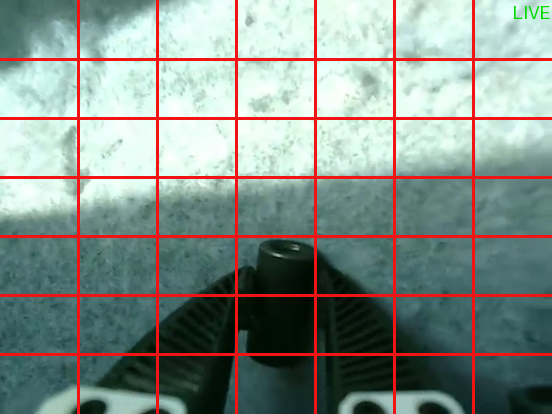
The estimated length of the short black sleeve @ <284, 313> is 4 cm.
